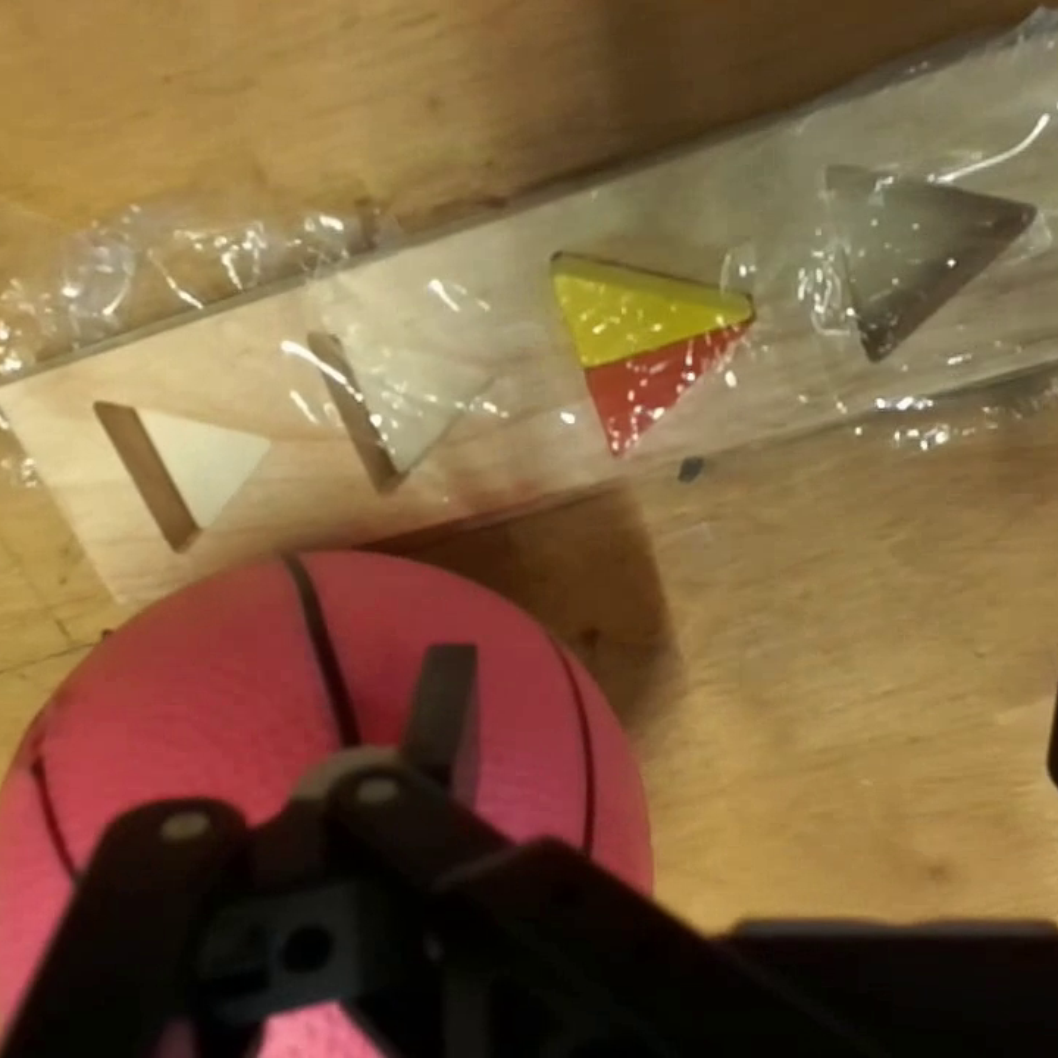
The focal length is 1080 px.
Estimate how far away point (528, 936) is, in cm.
8.6
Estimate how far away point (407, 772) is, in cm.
11.8
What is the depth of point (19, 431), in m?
0.218
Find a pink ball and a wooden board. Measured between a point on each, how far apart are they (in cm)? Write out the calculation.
Pink ball: at (187, 714), depth ~ 17.1 cm
Wooden board: at (1023, 119), depth ~ 17.2 cm
Gap across the image ~ 16.3 cm
Depth gap = 17.2 - 17.1 = 0.1 cm
Straight-line distance = sqrt(gap across the image**2 + depth gap**2) = sqrt(16.3**2 + 0.1**2) = 16.3 cm
